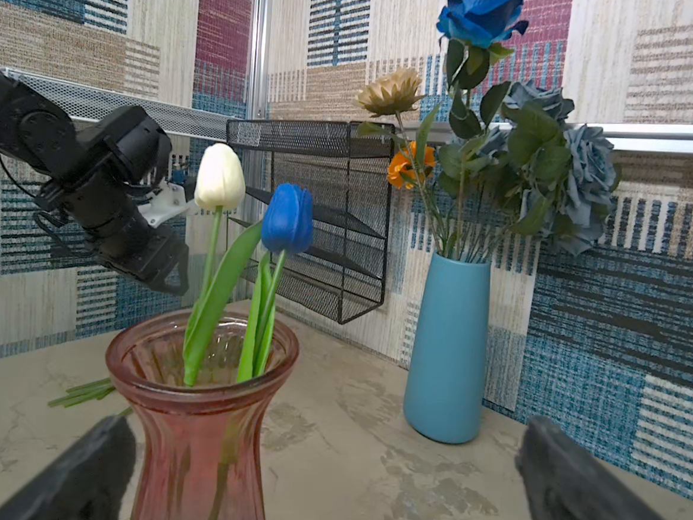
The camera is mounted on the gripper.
**Question:** Cropping away the upper part of the picture bit by bit, which of the blue vase or the white tulip seen at 219,191 is the last to remain?
**Answer:** the blue vase

**Question:** Cutting a taut straight cable from the camera to each object, which object, the blue vase or the white tulip seen at 219,191, gets the longer cable?
**Answer:** the blue vase

**Question:** Zoomed in at the top of this image and scrolling down, which of the blue vase or the blue tulip seen at 286,226 comes into view first?
**Answer:** the blue tulip

**Question:** To put a marker next to the blue tulip seen at 286,226 on the side nearest the blue vase, should it go on the right or left of the blue tulip seen at 286,226 in the photo?
**Answer:** right

**Question:** Cutting a taut straight cable from the camera to each object, which object, the blue tulip seen at 286,226 or the blue vase, gets the longer cable?
**Answer:** the blue vase

**Question:** If I exchange the positions of the white tulip seen at 219,191 and the blue vase, which way does the blue vase travel in this photo, right or left?
**Answer:** left

